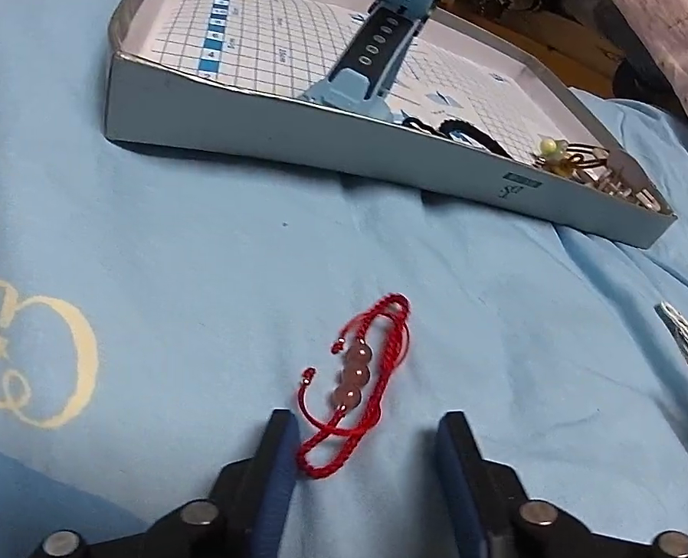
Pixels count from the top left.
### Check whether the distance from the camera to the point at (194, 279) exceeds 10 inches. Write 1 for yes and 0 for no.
0

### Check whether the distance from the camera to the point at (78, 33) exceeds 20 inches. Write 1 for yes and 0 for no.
0

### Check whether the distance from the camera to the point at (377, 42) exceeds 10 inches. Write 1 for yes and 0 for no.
0

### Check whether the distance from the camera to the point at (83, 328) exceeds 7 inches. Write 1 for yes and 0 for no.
0

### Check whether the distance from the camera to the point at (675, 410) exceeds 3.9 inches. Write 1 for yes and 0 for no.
1

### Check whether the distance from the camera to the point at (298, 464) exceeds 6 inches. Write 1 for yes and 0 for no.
0

